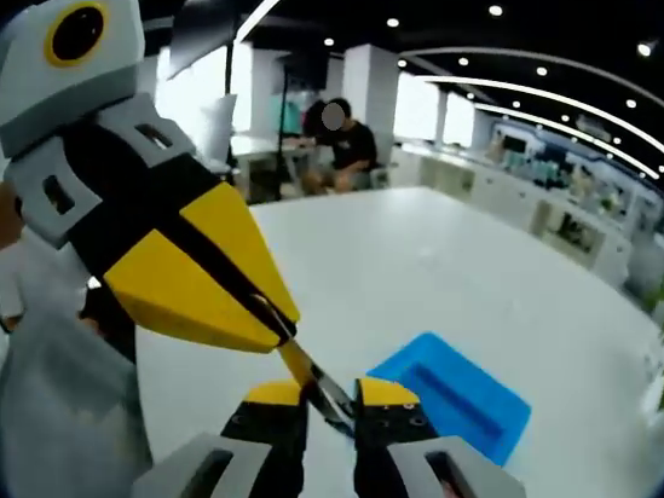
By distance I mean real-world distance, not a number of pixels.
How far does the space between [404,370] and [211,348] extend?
0.824ft

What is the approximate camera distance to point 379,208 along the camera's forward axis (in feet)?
2.680

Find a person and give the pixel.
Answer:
(336, 142)

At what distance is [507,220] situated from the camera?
2.067 metres

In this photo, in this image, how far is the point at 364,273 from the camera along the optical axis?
485 millimetres

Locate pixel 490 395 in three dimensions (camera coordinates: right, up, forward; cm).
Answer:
(18.0, -16.6, 21.5)

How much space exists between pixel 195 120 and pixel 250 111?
3.095m

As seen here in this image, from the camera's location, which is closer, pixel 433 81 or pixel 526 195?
pixel 526 195

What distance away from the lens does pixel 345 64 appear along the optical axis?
323.0 centimetres

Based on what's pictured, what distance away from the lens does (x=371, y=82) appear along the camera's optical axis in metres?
3.107

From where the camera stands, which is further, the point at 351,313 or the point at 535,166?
the point at 535,166

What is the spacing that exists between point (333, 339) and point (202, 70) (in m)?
3.954

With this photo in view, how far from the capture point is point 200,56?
58.4cm

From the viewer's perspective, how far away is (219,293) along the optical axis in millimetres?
62

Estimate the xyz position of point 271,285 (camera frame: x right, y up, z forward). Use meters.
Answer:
(-0.017, -0.011, 0.072)

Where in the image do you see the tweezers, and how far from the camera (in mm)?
[305,372], 79 mm

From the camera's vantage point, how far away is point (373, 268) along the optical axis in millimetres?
501

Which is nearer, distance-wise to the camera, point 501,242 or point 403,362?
point 403,362

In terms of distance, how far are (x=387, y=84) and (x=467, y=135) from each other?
118.48 inches
